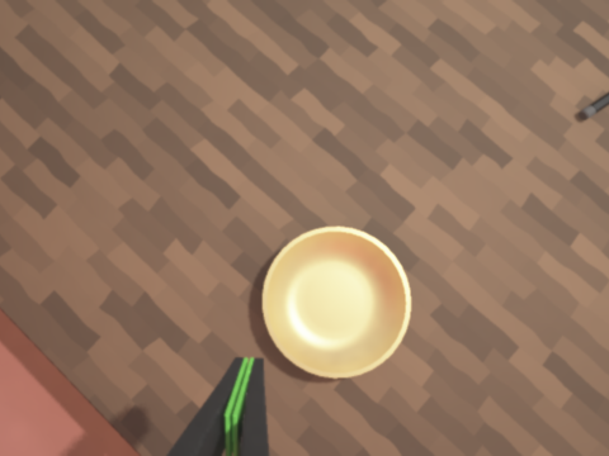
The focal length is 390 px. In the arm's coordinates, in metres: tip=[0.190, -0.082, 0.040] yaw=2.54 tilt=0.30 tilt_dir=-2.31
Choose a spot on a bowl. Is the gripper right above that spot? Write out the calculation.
Bowl: at (336, 302)
Going straight down, the gripper lands at: (265, 343)
Gap right in the image ~ 0.052 m
Gap up in the image ~ 0.031 m
Image right, in the arm's axes = (cos(yaw), sin(yaw)) = (cos(2.54), sin(2.54)) = (-0.824, 0.566)
Image up, in the arm's axes = (-sin(yaw), cos(yaw)) = (-0.566, -0.824)
Move = gap right * image right + gap up * image up = 0.052 * (-0.824, 0.566) + 0.031 * (-0.566, -0.824) = (-0.060, 0.004) m
New position = tip + move = (0.190, -0.082) + (-0.060, 0.004) = (0.130, -0.078) m
Length of the move = sqrt((-0.060)**2 + 0.004**2) = 0.060 m
Lined up (within 0.02 m)? 0.060 >= 0.02, so no
